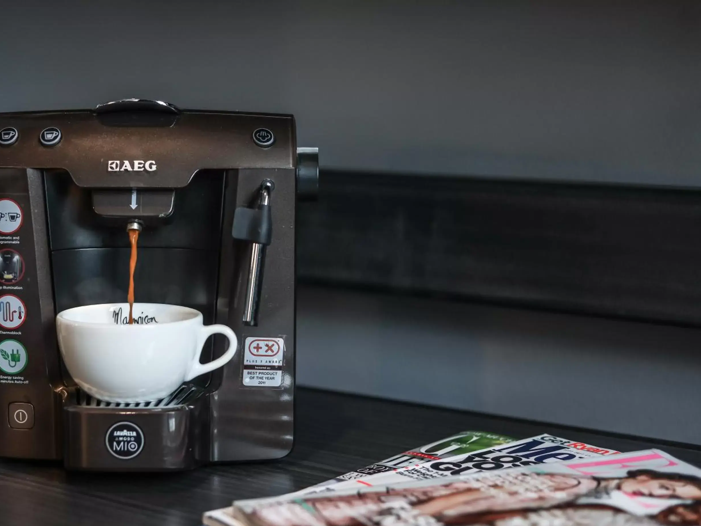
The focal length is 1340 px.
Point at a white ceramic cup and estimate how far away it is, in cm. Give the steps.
Pixel: (135, 349)
Endpoints: (60, 349), (235, 349)
Apparent size = 235 − 60 = 175 px
True size ≈ 12.9 cm
Depth = focal length × true size / apparent size = 1340 × 12.9 / 175 = 98.8 cm
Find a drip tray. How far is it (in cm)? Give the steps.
Pixel: (135, 431)
Endpoints: (63, 437), (207, 428)
Apparent size = √((207 − 63)² + (437 − 428)²) = 144 px
True size ≈ 10.7 cm
Depth = focal length × true size / apparent size = 1340 × 10.7 / 144 = 99.6 cm
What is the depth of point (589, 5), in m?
1.219
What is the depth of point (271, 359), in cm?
105.5
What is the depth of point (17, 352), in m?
1.046
